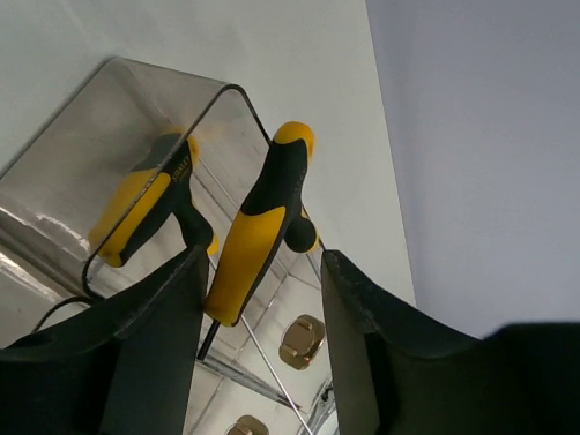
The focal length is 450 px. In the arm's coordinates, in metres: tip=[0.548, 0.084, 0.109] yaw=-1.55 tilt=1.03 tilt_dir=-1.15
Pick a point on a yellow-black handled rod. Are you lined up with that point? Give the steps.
Yellow-black handled rod: at (258, 222)
Going straight down, the gripper lands at: (169, 216)
Offset right in the picture: about -0.001 m
Offset up in the picture: about 0.013 m
Picture right, in the arm's axes = (cos(yaw), sin(yaw)) = (cos(-1.55), sin(-1.55)) = (0.021, -1.000)
Picture up, in the arm's axes = (-sin(yaw), cos(yaw)) = (1.000, 0.021)
Move = offset right * picture right + offset up * picture up = -0.001 * (0.021, -1.000) + 0.013 * (1.000, 0.021) = (0.013, 0.001) m
Goal = tip + move = (0.548, 0.084) + (0.013, 0.001) = (0.561, 0.085) m
Distance to move = sqrt(0.013^2 + 0.001^2) = 0.013 m
Lined up (within 0.02 m)? 0.013 < 0.02, so yes
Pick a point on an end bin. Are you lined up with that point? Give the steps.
End bin: at (68, 152)
Going straight down, the gripper lands at: (169, 216)
Offset right in the picture: about -0.013 m
Offset up in the picture: about 0.022 m
Picture right, in the arm's axes = (cos(yaw), sin(yaw)) = (cos(-1.55), sin(-1.55)) = (0.021, -1.000)
Picture up, in the arm's axes = (-sin(yaw), cos(yaw)) = (1.000, 0.021)
Move = offset right * picture right + offset up * picture up = -0.013 * (0.021, -1.000) + 0.022 * (1.000, 0.021) = (0.022, 0.013) m
Goal = tip + move = (0.548, 0.084) + (0.022, 0.013) = (0.570, 0.097) m
Distance to move = sqrt(0.022^2 + 0.013^2) = 0.026 m
Lined up (within 0.02 m)? 0.026 >= 0.02, so no
